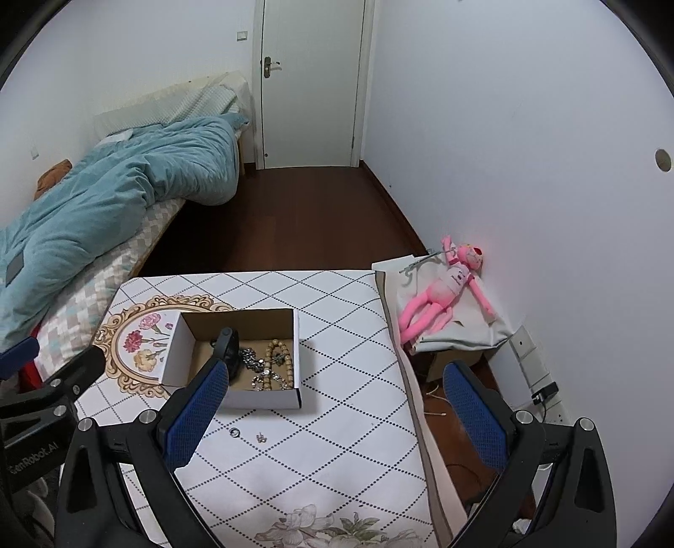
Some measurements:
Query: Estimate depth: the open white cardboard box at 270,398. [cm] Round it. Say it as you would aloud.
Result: Twenty-eight centimetres.
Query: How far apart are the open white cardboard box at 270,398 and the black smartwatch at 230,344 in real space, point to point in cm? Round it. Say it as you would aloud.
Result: Ten centimetres.
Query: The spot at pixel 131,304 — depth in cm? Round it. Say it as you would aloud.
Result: Forty-one centimetres.
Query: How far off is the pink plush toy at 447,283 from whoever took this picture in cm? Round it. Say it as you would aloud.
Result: Seventy-eight centimetres.
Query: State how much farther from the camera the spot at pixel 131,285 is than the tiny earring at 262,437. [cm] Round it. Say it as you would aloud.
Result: Seventeen centimetres.
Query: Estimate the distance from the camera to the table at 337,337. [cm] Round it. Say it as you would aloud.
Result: Forty centimetres.
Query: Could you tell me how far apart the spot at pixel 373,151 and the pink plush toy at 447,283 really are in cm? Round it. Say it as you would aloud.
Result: One hundred forty-nine centimetres.
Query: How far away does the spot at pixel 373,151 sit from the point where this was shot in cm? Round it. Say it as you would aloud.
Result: One hundred eighty-four centimetres.
